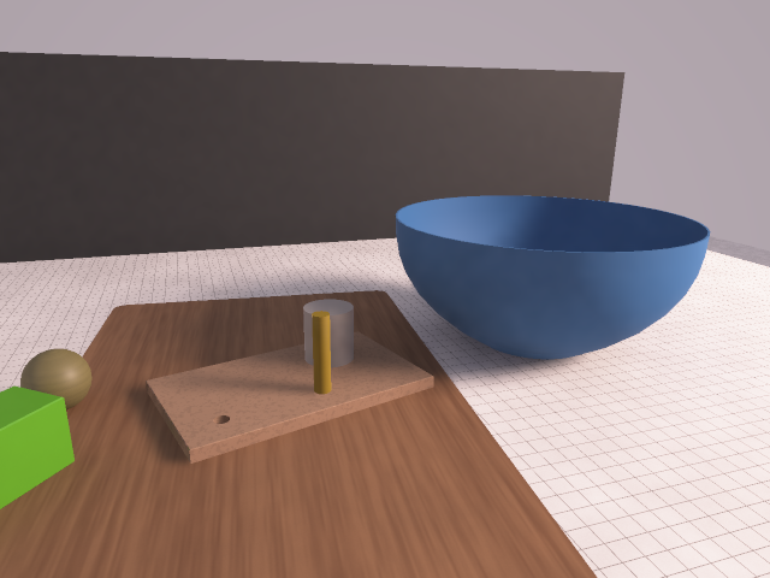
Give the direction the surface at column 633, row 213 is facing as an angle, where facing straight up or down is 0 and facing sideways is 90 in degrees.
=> 88 deg.
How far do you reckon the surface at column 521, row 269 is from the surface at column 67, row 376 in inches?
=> 12.2 in.
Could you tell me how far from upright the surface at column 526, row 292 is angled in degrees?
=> 13 deg.
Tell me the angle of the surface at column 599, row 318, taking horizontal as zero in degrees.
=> 61 deg.
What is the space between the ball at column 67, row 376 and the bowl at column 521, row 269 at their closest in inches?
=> 9.7 in.
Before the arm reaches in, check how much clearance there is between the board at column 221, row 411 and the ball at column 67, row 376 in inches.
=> 1.4 in.
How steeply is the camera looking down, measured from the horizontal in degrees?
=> 17 deg.
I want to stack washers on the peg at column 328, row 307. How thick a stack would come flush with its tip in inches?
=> 1.7 in.
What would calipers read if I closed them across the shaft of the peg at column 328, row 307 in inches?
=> 1.5 in.
